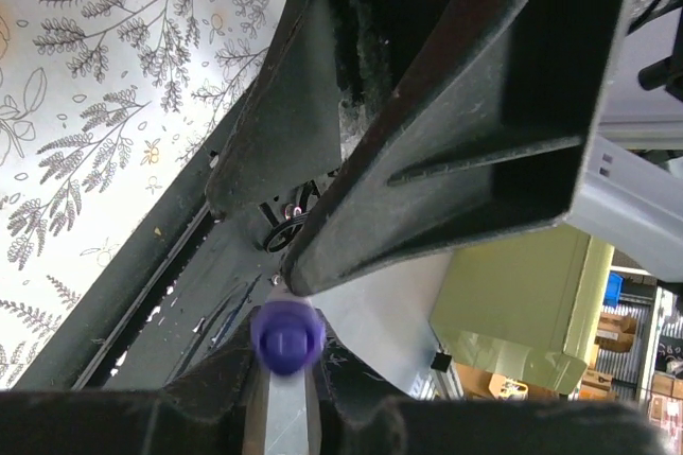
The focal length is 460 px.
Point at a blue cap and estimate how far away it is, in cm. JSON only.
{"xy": [285, 328], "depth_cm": 10.2}
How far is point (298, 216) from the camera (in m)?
0.352
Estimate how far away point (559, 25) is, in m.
0.100
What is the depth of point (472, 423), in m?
0.033
